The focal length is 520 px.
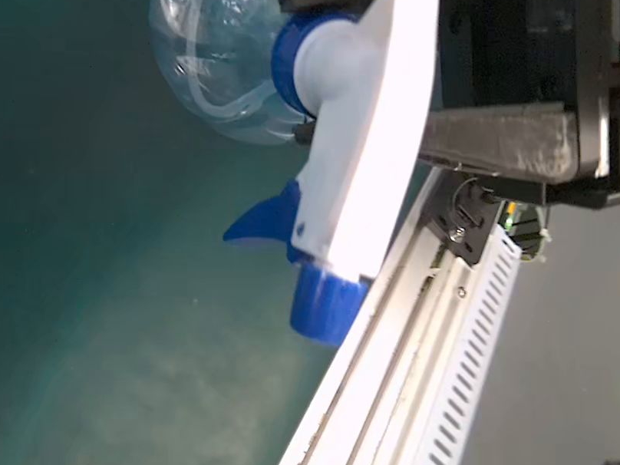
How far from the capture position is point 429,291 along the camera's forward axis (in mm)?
425

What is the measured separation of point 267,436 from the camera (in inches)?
13.01

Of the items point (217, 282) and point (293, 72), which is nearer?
point (293, 72)

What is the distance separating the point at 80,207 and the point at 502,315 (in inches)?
13.81

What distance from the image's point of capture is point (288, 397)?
1.129ft

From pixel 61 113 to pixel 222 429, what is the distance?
20.0 centimetres

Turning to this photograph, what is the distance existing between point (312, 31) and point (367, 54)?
0.026 m

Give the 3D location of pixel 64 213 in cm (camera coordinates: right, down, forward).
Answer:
(-13.7, -1.1, 30.3)

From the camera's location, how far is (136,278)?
31.4 centimetres

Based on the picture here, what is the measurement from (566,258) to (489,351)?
0.173m

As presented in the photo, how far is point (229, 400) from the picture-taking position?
0.325m

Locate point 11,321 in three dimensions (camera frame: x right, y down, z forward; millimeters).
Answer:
(-149, 40, 279)

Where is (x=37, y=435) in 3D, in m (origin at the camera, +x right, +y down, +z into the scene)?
(-0.131, 0.090, 0.273)

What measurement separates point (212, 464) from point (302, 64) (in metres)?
0.245

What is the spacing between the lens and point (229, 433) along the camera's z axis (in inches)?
12.59

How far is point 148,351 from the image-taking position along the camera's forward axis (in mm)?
308

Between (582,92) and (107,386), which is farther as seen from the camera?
(107,386)

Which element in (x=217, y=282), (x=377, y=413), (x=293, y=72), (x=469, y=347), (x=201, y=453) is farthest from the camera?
(x=469, y=347)

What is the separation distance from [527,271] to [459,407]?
0.163 metres

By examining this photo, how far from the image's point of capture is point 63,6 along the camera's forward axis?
0.334m

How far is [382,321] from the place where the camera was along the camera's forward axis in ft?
1.283

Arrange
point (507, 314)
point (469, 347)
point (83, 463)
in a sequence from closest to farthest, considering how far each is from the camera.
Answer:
point (83, 463)
point (469, 347)
point (507, 314)

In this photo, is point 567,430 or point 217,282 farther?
point 567,430
